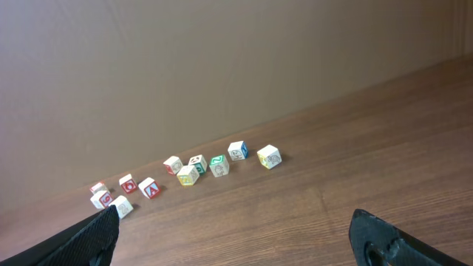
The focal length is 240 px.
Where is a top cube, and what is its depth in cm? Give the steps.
Pixel: (237, 148)
Edge pixels: (236, 141), (239, 160)
Apparent size = sqrt((239 - 236)**2 + (160 - 141)**2) = 19 px
Actual size ~ 3.9 cm
Depth = focal length * actual size / apparent size = 240 * 3.9 / 19 = 49.3 cm
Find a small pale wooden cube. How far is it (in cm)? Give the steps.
Pixel: (123, 206)
Edge pixels: (116, 199), (127, 213)
Apparent size = sqrt((127 - 116)**2 + (213 - 199)**2) = 18 px
Actual size ~ 3.7 cm
Depth = focal length * actual size / apparent size = 240 * 3.7 / 18 = 49.3 cm
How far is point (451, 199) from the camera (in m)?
0.267
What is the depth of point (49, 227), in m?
0.561
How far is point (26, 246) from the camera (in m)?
0.517
